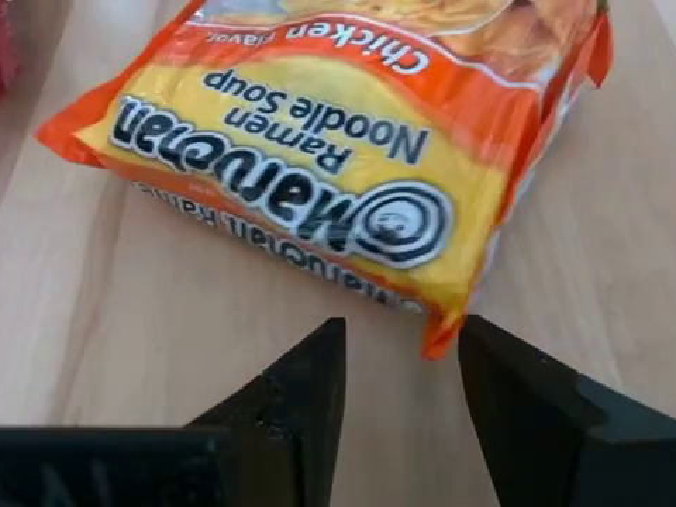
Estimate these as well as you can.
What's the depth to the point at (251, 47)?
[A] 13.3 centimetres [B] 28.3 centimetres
A
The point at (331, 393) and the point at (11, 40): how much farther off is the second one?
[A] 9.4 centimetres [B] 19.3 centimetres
A
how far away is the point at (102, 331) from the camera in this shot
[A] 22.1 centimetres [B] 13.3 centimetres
B
